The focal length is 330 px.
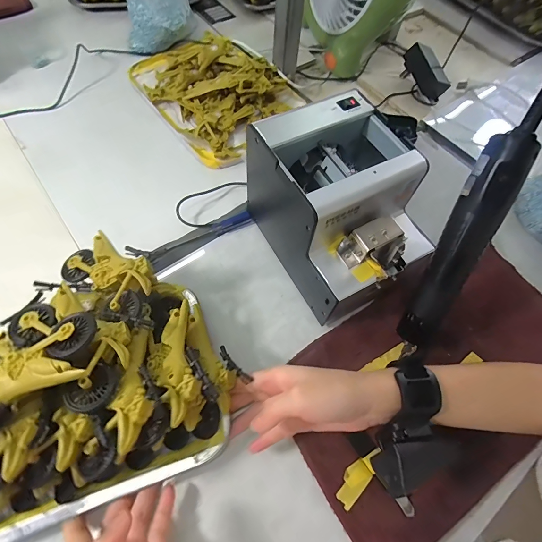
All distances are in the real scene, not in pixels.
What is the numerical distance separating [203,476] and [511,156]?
375 millimetres

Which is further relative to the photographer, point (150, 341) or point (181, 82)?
point (181, 82)

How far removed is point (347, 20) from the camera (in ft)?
1.703

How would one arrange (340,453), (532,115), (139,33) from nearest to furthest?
(532,115)
(340,453)
(139,33)

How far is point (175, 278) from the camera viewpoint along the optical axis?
391 millimetres

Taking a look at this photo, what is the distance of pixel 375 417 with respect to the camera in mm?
264

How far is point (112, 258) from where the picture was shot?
322 mm

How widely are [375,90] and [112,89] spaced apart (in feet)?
1.443

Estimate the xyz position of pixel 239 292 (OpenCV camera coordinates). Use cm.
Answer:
(-3.8, 2.5, 38.9)

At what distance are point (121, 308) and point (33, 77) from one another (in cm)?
49.4

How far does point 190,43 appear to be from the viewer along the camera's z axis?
0.562 m

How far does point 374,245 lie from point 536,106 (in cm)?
15.3

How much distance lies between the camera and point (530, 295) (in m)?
0.399

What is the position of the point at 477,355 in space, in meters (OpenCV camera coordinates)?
(0.222, 0.091, 0.354)

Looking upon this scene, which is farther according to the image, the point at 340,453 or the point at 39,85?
the point at 39,85

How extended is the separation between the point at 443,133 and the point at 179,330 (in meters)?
0.516

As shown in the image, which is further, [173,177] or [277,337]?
[173,177]

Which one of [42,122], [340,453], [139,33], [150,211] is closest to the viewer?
[340,453]

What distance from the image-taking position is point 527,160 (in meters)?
0.255

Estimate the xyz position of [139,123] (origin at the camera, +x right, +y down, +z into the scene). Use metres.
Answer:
(-0.198, -0.223, 0.496)

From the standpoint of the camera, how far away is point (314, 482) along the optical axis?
1.000 ft

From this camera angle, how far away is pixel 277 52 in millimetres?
516

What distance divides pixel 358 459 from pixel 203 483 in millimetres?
146
